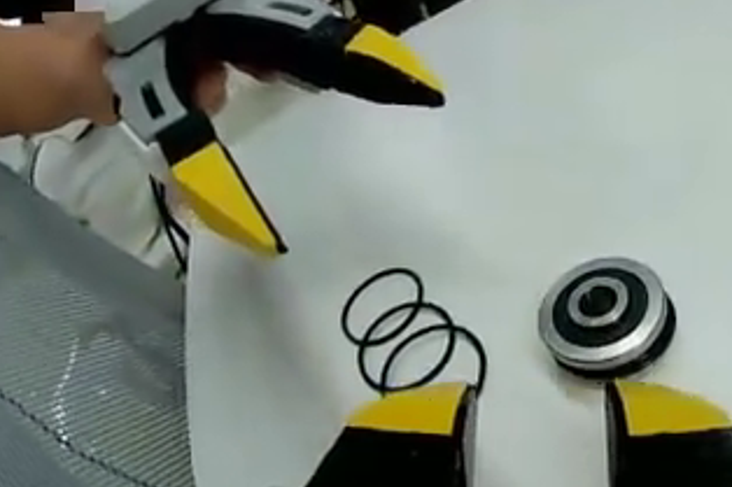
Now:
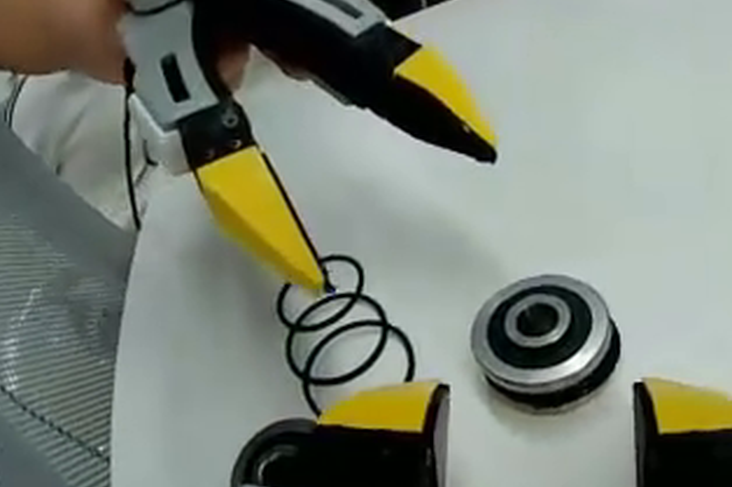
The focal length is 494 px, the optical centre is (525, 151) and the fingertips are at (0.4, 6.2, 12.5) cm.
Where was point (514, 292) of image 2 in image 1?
[573, 278]
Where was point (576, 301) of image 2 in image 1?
[633, 280]
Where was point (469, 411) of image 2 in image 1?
[540, 392]
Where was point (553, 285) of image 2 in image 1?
[609, 267]
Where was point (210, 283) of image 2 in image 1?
[262, 311]
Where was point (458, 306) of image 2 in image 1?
[517, 299]
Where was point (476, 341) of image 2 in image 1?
[543, 327]
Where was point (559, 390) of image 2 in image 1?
[624, 364]
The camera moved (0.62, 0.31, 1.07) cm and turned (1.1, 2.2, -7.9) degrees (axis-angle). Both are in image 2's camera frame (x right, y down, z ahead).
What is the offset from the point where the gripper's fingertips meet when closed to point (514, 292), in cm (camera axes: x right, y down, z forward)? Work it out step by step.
Match in image 1: (573, 278)
Lens distortion: too large to triangulate
Estimated depth ≈ 14.8 cm
Right of the camera = (x - centre x) · depth / focal length = (514 - 525) · 14.8 / 494 = -0.3 cm
Down from the camera = (y - centre y) · depth / focal length = (292 - 151) · 14.8 / 494 = 4.2 cm
Offset = (right, down, depth) - fingertips = (-0.3, 4.2, 14.8) - (0.4, 6.2, 12.5) = (-0.7, -2.0, 2.3) cm
Between the fingers? no
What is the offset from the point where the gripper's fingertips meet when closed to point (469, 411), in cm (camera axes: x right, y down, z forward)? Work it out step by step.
Match in image 1: (540, 392)
Lens distortion: too large to triangulate
Estimated depth ≈ 13.3 cm
Right of the camera ≈ -1.7 cm
Down from the camera ≈ 7.8 cm
Offset = (right, down, depth) - fingertips = (-1.7, 7.8, 13.3) - (0.4, 6.2, 12.5) = (-2.1, 1.6, 0.8) cm
Between the fingers? maybe
